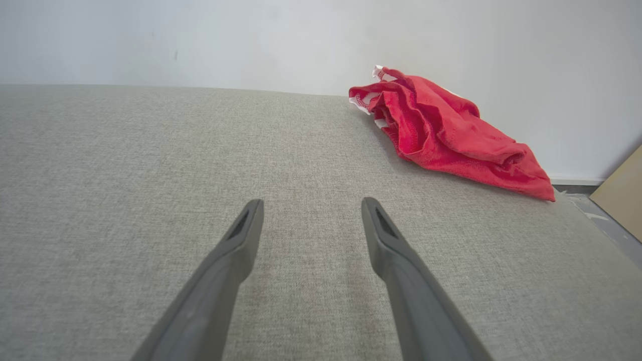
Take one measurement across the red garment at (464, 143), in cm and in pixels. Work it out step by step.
True size ≈ 21.2 cm
Edge pixels: (352, 87), (552, 187)
Apparent size = √((552 - 352)² + (187 - 87)²) = 224 px
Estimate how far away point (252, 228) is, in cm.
9.1
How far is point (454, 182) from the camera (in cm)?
20.8
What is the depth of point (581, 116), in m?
0.612
